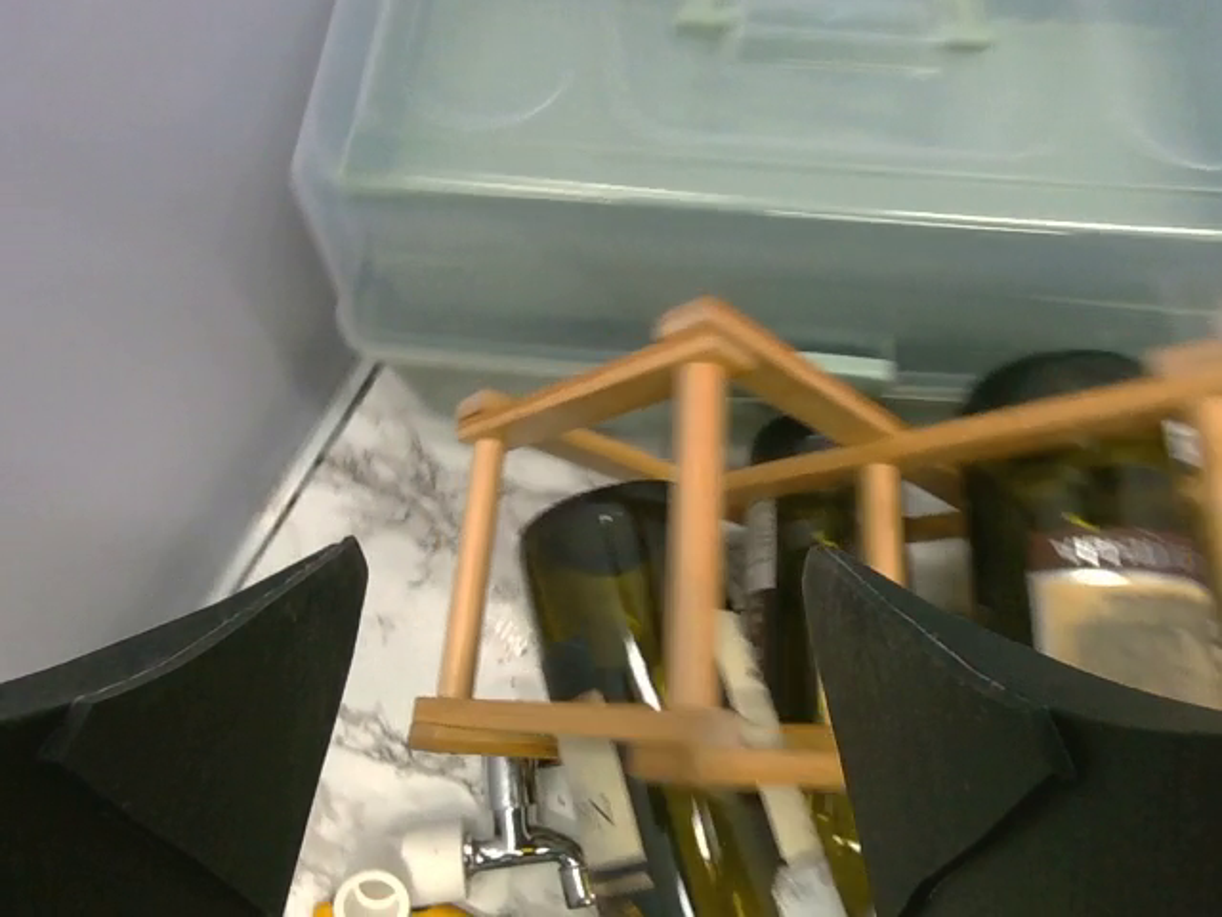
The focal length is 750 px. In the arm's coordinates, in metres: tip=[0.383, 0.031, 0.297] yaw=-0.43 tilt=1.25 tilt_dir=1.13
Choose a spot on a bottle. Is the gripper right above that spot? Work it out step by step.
Bottle: pixel (611, 652)
Where the gripper would land: (586, 634)
Gap right in the image ≈ 0.008 m
Gap up in the image ≈ -0.006 m
Image right, in the arm's axes = (cos(yaw), sin(yaw)) = (cos(-0.43), sin(-0.43)) = (0.909, -0.417)
Image up, in the arm's axes = (-sin(yaw), cos(yaw)) = (0.417, 0.909)
Move = gap right × image right + gap up × image up = 0.008 × (0.909, -0.417) + (-0.006) × (0.417, 0.909) = (0.005, -0.009) m
New position = tip + move = (0.383, 0.031) + (0.005, -0.009) = (0.388, 0.022) m
Length of the move = √(0.005² + (-0.009)²) = 0.010 m
Lined up (within 0.02 m)? 0.010 < 0.02, so yes
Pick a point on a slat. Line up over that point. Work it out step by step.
Slat: pixel (697, 480)
Where the gripper would land: (586, 634)
Gap right in the image ≈ 0.030 m
Gap up in the image ≈ 0.035 m
Image right, in the arm's axes = (cos(yaw), sin(yaw)) = (cos(-0.43), sin(-0.43)) = (0.909, -0.417)
Image up, in the arm's axes = (-sin(yaw), cos(yaw)) = (0.417, 0.909)
Move = gap right × image right + gap up × image up = 0.030 × (0.909, -0.417) + 0.035 × (0.417, 0.909) = (0.042, 0.019) m
New position = tip + move = (0.383, 0.031) + (0.042, 0.019) = (0.425, 0.050) m
Length of the move = √(0.042² + 0.019²) = 0.046 m
Lined up before moving (within 0.02 m)? 0.046 ≥ 0.02, so no
